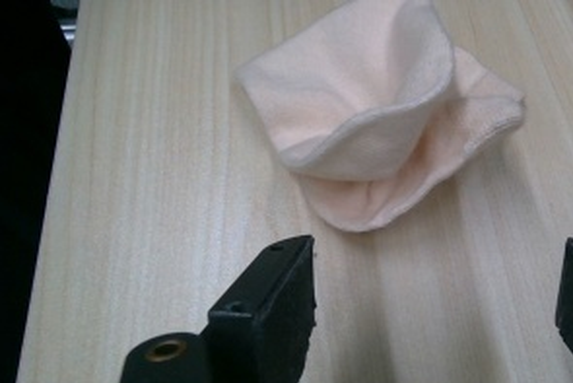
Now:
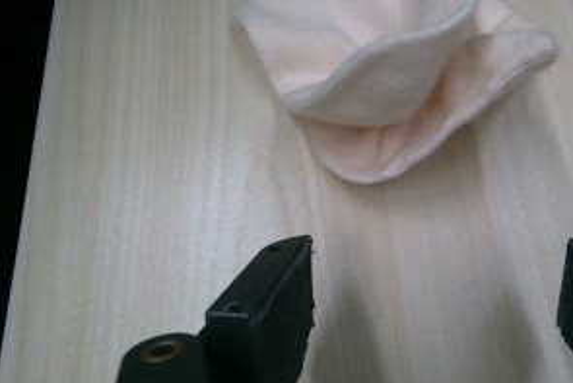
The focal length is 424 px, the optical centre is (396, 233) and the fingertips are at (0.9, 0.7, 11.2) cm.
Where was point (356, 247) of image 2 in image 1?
[347, 290]
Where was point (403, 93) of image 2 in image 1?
[387, 155]
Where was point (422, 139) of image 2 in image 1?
[406, 192]
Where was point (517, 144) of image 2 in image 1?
[494, 192]
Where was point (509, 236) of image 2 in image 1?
[488, 277]
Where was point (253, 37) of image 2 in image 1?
[253, 98]
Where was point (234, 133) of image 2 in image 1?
[234, 184]
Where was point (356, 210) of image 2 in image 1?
[347, 256]
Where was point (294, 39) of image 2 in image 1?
[290, 99]
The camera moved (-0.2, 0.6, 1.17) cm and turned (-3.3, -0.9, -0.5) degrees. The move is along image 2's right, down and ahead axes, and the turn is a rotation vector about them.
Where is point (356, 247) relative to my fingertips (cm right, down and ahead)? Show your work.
Match in image 1: (347, 290)
Lens distortion: small
Corrected for the turn = (347, 290) rotated by (3.3, 0.9, 0.5) degrees = (354, 265)
Shift in y = 265 - 247 = 18 px
Pixels from centre = 265 - 233 = 32 px
Depth = (focal length · move down - pixels from centre · move ahead) / shift = (424 · 0.6 - 32 · 1.17) / 18 = (254.4 - 37.44) / 18 = 216.96 / 18 = 12.1 cm
Right of the camera = (x - centre x) · depth / focal length = (356 - 396) · 12.1 / 424 = -1.1 cm
Down from the camera = (y - centre y) · depth / focal length = (247 - 233) · 12.1 / 424 = 0.4 cm
Offset = (right, down, depth) - fingertips = (-1.1, 0.4, 12.1) - (0.9, 0.7, 11.2) = (-2.0, -0.3, 0.9) cm
Between the fingers? maybe
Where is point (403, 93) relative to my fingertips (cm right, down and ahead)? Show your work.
Match in image 1: (387, 155)
Lens distortion: small
Corrected for the turn = (387, 155) rotated by (3.3, 0.9, 0.5) degrees = (394, 129)
Shift in y = 129 - 93 = 36 px
Pixels from centre = 129 - 233 = -104 px
Depth = (focal length · move down - pixels from centre · move ahead) / shift = (424 · 0.6 - (-104) · 1.17) / 36 = (254.4 - (-121.68)) / 36 = 376.08 / 36 = 10.4 cm
Right of the camera = (x - centre x) · depth / focal length = (403 - 396) · 10.4 / 424 = 0.2 cm
Down from the camera = (y - centre y) · depth / focal length = (93 - 233) · 10.4 / 424 = -3.4 cm
Offset = (right, down, depth) - fingertips = (0.2, -3.4, 10.4) - (0.9, 0.7, 11.2) = (-0.7, -4.1, -0.8) cm
Between the fingers? no
